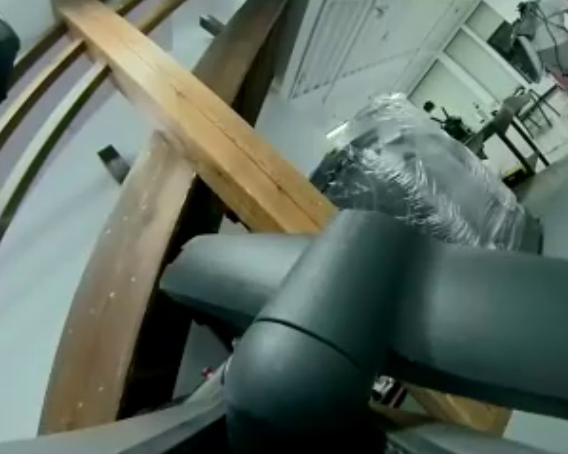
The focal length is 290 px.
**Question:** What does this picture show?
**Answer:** A tilted view of a room with smooth dark grey rounded parts up close, curved and straight wooden beams, and a bulky object wrapped in clear plastic behind them.

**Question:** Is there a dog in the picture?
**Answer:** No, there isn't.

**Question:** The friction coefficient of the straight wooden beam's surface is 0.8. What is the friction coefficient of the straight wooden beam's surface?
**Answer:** 0.8

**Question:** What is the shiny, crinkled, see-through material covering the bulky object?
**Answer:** Clear plastic wrap.

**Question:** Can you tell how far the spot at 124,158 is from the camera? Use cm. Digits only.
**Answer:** 219.1

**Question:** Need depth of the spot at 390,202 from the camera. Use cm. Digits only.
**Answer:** 108.1

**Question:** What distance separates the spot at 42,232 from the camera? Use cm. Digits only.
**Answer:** 187.6

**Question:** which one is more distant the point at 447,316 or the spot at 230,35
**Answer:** spot at 230,35

